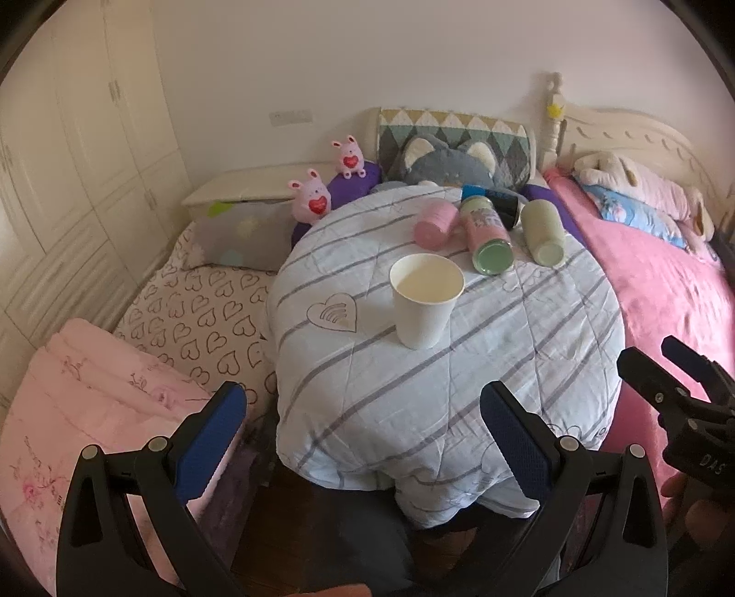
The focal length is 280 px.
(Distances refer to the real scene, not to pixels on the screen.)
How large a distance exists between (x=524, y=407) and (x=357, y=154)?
1.001 meters

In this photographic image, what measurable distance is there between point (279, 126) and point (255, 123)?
163mm

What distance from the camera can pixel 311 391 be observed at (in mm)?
300

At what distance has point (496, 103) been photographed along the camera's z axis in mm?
941

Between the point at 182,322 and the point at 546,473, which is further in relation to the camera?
the point at 182,322

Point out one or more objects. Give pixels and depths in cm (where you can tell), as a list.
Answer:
- black can [498,198]: 44.0 cm
- striped cloth [459,391]: 27.1 cm
- pink cup [435,225]: 40.0 cm
- white paper cup [426,299]
- pale green bottle [544,229]: 36.9 cm

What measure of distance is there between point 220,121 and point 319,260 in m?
1.580

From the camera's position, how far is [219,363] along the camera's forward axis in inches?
31.95

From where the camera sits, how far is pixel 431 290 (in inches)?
11.58

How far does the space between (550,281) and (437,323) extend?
24.4 centimetres

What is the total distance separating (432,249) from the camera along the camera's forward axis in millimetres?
432

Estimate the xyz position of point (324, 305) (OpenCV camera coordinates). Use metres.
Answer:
(-0.048, 0.004, 0.364)

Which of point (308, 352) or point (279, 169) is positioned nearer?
point (308, 352)

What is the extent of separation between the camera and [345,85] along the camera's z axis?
107.1 centimetres

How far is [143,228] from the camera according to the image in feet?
4.499

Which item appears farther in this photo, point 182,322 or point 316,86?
point 316,86

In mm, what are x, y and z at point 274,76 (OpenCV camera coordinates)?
(-457, -1181, 1080)

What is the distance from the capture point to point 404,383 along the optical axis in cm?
28.3
